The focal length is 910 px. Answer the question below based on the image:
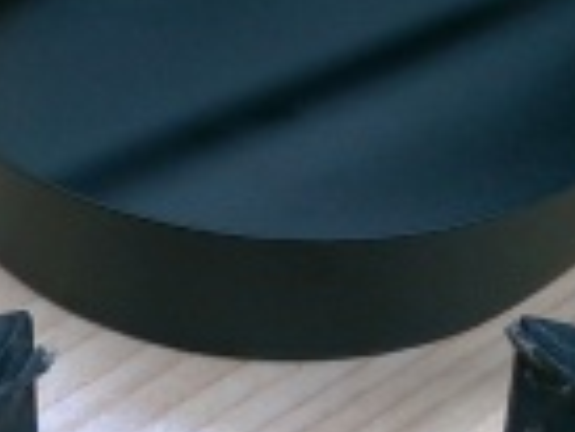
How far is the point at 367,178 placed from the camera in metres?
0.186

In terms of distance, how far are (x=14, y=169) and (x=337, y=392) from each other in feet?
0.207

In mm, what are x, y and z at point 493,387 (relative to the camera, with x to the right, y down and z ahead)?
(34, 29, 155)

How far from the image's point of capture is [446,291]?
149mm

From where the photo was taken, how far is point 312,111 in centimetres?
19.9

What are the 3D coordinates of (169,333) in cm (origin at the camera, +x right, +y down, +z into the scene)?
(-2.0, 2.0, 15.0)

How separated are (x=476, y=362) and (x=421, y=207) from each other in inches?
1.42

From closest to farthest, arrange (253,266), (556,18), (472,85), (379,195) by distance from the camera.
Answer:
(253,266), (379,195), (472,85), (556,18)

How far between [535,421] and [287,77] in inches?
4.91

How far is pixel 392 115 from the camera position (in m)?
0.200

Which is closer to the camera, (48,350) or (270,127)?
(48,350)

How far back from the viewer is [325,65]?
0.210 meters

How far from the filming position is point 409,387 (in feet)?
0.502

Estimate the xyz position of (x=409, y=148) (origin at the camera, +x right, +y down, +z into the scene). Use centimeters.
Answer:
(2.4, -1.3, 19.3)

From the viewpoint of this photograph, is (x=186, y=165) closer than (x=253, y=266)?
No

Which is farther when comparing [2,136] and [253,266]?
[2,136]

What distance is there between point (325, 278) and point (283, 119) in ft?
0.213

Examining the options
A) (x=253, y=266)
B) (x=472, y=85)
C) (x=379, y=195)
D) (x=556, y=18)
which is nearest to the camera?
(x=253, y=266)

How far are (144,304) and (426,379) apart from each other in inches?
1.93

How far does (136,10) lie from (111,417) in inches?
4.33

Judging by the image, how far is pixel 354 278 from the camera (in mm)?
139

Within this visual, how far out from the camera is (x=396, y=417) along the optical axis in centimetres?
14.9

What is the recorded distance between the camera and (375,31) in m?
0.220
